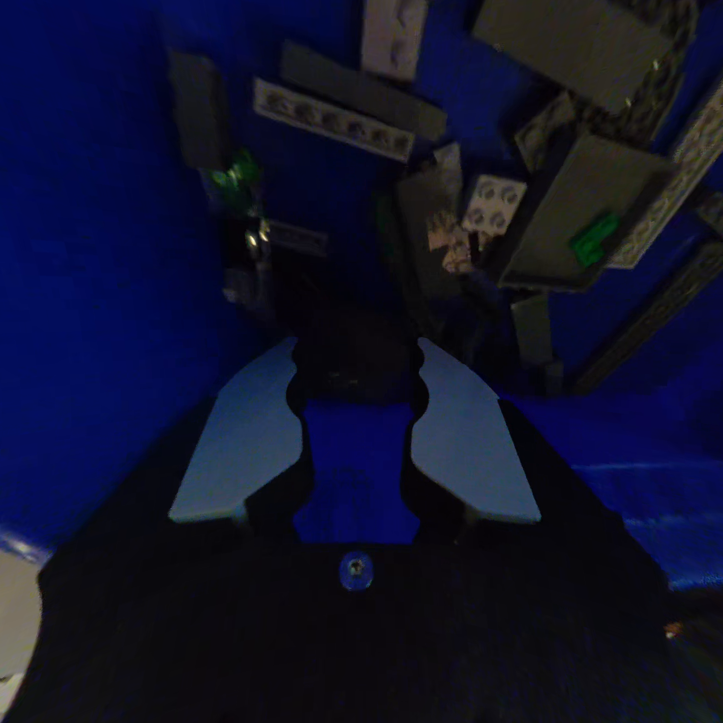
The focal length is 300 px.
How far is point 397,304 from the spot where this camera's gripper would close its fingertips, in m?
0.026

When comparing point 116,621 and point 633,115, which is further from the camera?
point 633,115

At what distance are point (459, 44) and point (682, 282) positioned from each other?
0.142 metres

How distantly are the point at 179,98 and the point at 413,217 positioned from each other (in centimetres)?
7.4

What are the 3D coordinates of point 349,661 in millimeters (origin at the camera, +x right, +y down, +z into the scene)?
(-2, 40, 40)

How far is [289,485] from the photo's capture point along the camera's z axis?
69 mm

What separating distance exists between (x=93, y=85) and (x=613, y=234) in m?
0.164

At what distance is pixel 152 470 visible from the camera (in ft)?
0.225

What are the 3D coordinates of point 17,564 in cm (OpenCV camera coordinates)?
(-38.4, 22.7, 33.9)

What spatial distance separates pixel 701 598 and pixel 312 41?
1.609 ft

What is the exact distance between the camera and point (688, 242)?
0.431 ft

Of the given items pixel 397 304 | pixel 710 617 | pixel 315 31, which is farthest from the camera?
pixel 710 617

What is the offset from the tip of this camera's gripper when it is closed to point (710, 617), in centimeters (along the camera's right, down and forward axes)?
(31.6, 24.0, 13.0)

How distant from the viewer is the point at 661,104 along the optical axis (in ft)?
0.307

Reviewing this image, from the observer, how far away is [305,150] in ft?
0.333

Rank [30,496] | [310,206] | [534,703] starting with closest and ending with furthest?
[534,703] < [30,496] < [310,206]

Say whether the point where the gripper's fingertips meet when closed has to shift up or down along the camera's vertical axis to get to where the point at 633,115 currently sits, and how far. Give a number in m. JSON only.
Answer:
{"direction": "up", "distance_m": 0.068}

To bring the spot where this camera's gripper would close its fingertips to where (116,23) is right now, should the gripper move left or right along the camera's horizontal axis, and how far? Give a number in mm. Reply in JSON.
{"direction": "left", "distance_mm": 53}

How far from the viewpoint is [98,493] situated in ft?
0.239

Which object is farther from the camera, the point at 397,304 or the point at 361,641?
the point at 397,304

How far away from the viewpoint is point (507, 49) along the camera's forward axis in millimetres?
81

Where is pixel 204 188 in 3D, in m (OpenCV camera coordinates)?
(-0.054, -0.060, 0.105)

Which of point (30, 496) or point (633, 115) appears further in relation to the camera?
point (633, 115)

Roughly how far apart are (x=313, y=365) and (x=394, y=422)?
0.221 ft

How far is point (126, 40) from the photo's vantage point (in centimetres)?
7.0

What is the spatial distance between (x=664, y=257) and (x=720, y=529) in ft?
0.443

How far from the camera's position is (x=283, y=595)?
0.046 meters
